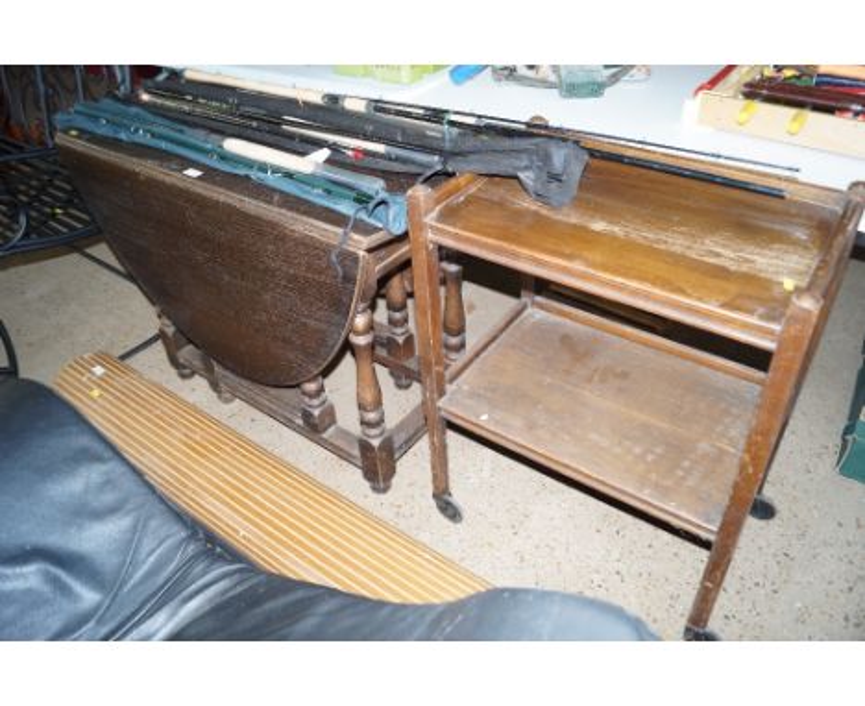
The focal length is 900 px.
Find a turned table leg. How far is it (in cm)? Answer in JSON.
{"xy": [370, 405], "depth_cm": 189.5}
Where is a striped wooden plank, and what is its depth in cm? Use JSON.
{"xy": [255, 494], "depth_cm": 167.5}
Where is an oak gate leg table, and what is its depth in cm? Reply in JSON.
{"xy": [261, 292], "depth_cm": 175.2}
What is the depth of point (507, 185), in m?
1.586
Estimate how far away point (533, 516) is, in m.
1.955
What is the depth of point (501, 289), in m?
2.634
